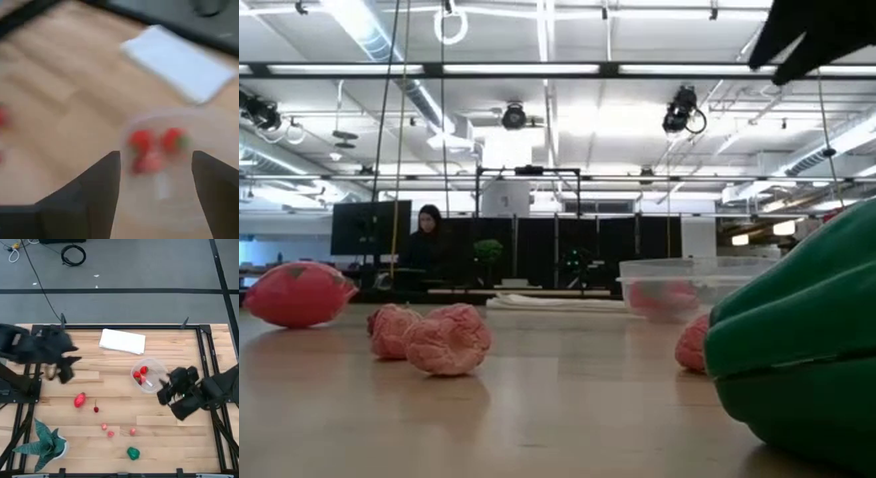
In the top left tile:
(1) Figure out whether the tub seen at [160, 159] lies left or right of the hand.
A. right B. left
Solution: A
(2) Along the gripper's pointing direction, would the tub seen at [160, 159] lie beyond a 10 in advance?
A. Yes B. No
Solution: B
